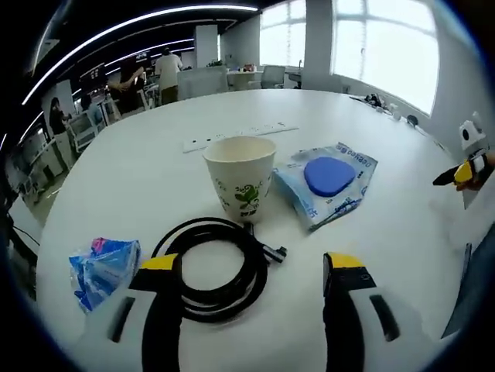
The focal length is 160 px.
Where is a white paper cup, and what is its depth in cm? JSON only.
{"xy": [240, 162], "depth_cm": 13.0}
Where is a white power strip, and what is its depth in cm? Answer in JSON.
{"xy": [196, 143], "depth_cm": 33.5}
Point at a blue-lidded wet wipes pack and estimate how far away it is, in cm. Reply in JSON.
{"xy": [315, 209], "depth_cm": 19.1}
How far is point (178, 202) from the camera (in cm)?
20.9
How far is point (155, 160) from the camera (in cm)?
29.2
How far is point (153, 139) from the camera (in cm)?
36.6
